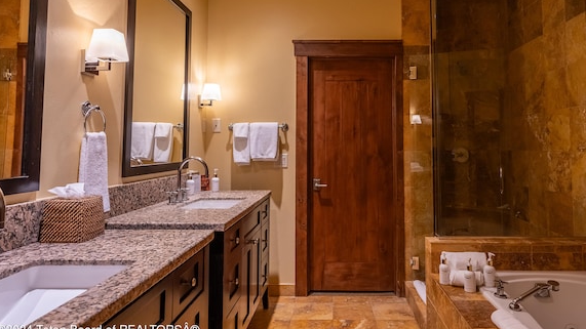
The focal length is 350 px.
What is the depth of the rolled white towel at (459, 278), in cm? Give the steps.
Edge pixels: (449, 277), (483, 279)
Physical size ~ 17.3 cm
Size in the image = sqrt((483 - 449)**2 + (279 - 277)**2) = 34 px
Depth = focal length * physical size / size in the image = 350 * 17.3 / 34 = 178.1 cm
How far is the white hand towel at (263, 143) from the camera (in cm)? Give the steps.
Edge pixels: (263, 122), (263, 160)
Physical size ~ 31.8 cm
Size in the image = 160 - 122 = 38 px
Depth = focal length * physical size / size in the image = 350 * 31.8 / 38 = 292.9 cm
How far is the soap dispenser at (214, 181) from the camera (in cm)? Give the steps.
Edge pixels: (214, 168), (214, 191)
Physical size ~ 18.2 cm
Size in the image = 191 - 168 = 23 px
Depth = focal length * physical size / size in the image = 350 * 18.2 / 23 = 277.0 cm
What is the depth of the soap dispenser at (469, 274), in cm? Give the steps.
Edge pixels: (470, 259), (472, 293)
Physical size ~ 16.3 cm
Size in the image = sqrt((472 - 470)**2 + (293 - 259)**2) = 34 px
Depth = focal length * physical size / size in the image = 350 * 16.3 / 34 = 167.8 cm
